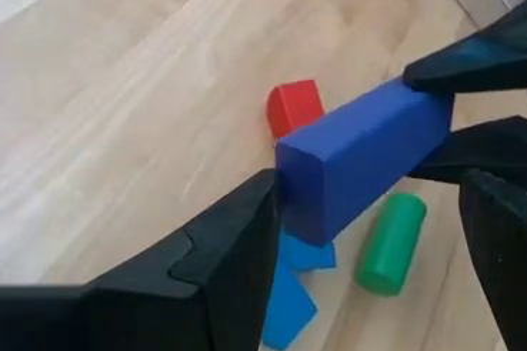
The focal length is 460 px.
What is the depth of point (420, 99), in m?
0.14
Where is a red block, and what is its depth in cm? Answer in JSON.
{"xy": [294, 106], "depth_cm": 28.1}
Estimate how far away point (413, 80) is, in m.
0.14
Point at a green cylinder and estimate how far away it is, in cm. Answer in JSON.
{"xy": [392, 244], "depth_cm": 28.8}
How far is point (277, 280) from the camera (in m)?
0.24
